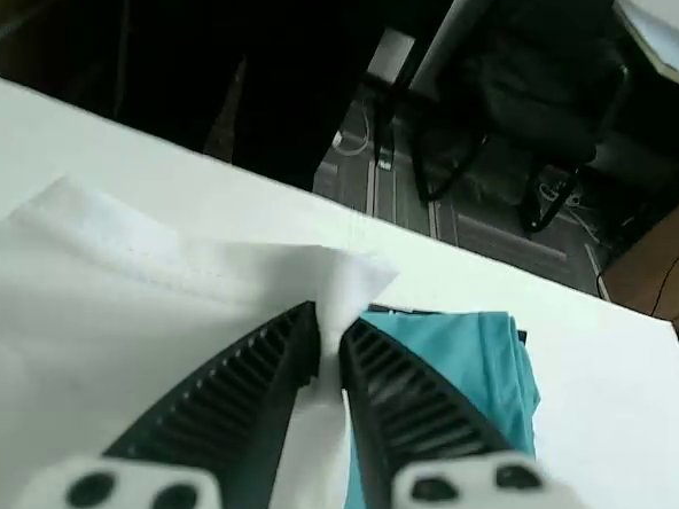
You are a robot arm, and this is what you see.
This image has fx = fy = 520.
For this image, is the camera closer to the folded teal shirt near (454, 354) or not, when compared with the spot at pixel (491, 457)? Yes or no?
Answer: no
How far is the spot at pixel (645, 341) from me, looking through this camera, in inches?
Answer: 21.1 in
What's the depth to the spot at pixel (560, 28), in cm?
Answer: 165.8 cm
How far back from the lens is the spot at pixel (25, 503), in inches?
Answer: 2.7 in
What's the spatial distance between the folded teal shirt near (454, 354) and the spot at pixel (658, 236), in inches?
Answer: 60.0 in
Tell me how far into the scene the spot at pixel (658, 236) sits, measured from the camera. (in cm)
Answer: 155.8 cm
